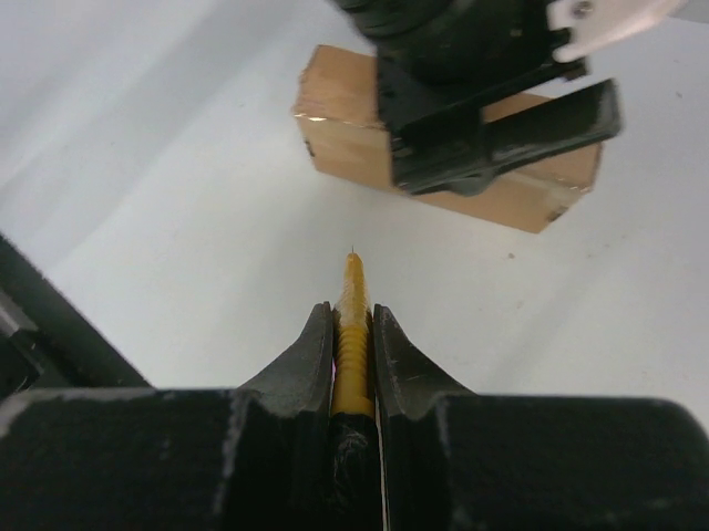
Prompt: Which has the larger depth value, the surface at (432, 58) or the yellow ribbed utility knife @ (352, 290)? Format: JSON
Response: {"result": "surface at (432, 58)"}

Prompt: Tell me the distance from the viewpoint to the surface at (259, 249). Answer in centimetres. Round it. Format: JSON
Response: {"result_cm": 34}

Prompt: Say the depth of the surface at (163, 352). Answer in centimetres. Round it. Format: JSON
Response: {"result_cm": 33}

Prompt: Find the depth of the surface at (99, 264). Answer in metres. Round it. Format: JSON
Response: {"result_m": 0.36}

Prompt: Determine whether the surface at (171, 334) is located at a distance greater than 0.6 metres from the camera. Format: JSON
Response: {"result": false}

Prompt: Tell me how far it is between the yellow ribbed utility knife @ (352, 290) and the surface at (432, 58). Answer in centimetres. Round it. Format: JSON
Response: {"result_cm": 10}

